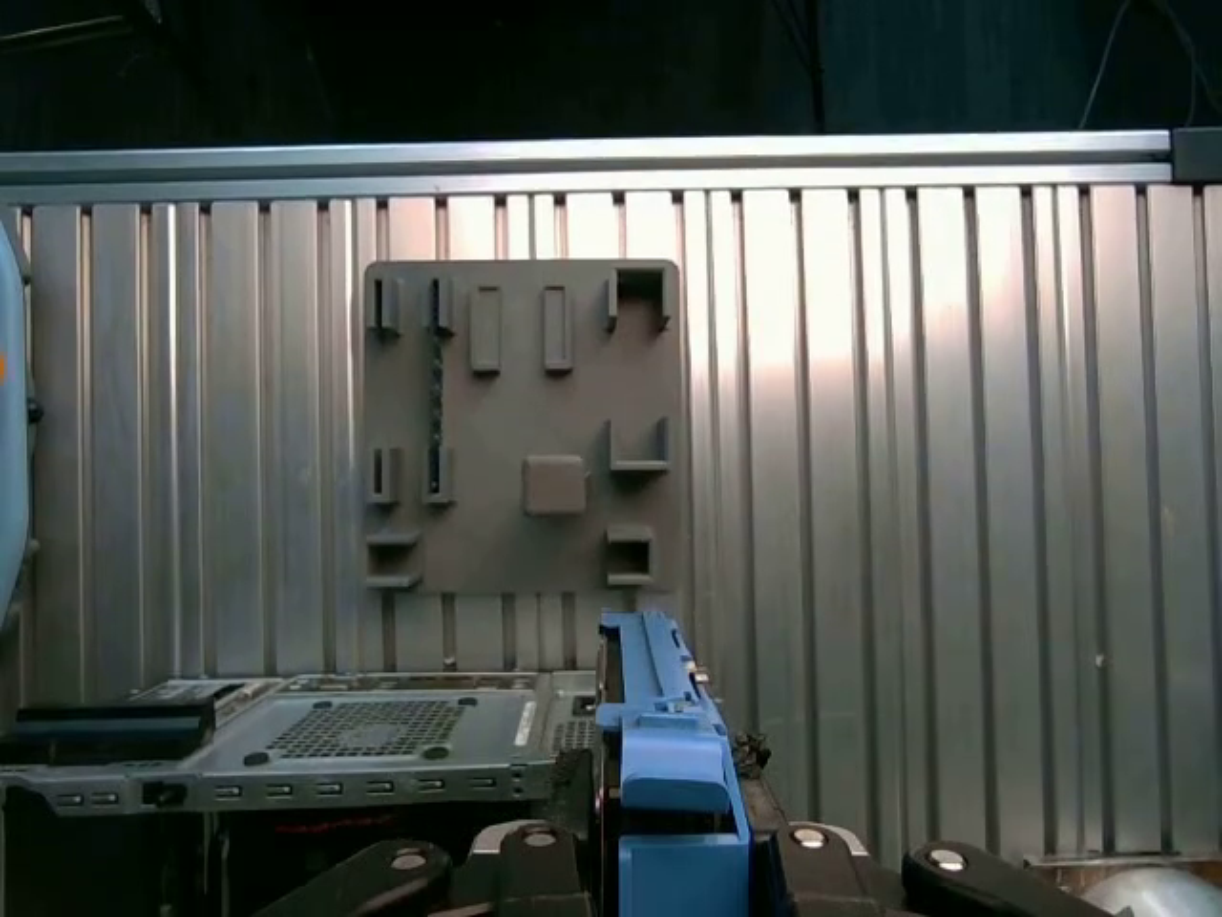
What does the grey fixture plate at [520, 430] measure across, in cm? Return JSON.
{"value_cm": 21.0}
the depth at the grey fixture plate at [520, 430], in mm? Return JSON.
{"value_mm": 492}
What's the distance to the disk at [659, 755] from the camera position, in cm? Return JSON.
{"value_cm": 12.3}
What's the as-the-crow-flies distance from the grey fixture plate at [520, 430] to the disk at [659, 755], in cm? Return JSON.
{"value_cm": 38.1}
